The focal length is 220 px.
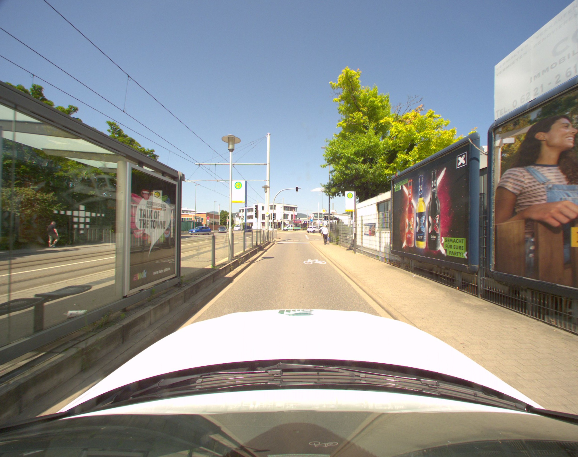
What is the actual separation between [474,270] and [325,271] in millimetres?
3982

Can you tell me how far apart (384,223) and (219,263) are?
6.53 meters

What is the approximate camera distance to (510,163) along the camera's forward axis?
3649mm

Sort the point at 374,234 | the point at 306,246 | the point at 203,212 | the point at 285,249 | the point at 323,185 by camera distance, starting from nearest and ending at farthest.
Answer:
the point at 374,234 → the point at 285,249 → the point at 306,246 → the point at 323,185 → the point at 203,212

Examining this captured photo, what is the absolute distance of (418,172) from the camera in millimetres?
6409

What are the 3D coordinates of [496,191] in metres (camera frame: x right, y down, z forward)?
(3.64, -0.63, 3.87)

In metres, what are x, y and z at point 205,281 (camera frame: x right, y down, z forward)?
(-2.07, 1.26, 5.12)

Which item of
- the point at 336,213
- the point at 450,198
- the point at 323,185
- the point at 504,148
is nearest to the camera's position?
the point at 504,148

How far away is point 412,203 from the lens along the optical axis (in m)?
6.66

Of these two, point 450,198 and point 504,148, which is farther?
point 450,198

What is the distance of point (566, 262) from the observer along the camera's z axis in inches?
113

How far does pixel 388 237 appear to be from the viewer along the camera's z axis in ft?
31.8

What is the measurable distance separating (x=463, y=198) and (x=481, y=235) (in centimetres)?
84

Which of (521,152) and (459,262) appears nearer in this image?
(521,152)

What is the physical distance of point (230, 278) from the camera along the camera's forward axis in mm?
6266

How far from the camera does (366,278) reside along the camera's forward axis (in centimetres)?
602

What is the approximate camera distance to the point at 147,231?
348 centimetres

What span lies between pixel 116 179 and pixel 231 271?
4.65 m

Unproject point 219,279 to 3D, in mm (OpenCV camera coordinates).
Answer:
(-2054, 1426, 5997)

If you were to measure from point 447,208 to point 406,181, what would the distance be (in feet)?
7.14

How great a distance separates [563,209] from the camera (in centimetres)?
292

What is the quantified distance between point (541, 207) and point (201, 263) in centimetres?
766
